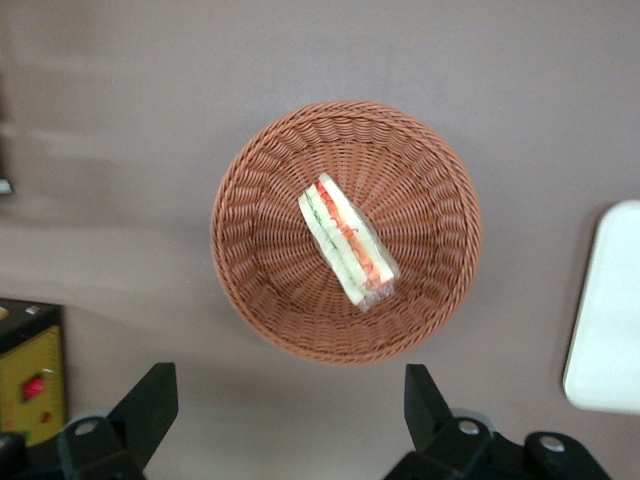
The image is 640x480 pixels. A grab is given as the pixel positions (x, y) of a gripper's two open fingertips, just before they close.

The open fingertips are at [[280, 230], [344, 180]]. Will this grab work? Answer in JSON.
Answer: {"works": false, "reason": "slips"}

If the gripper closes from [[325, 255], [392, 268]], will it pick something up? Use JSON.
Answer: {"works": false, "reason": "finger_hits_object"}

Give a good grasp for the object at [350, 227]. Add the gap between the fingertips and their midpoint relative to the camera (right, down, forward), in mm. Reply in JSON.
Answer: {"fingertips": [[328, 277], [389, 245]], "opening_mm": 67, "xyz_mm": [35, 16, 380]}

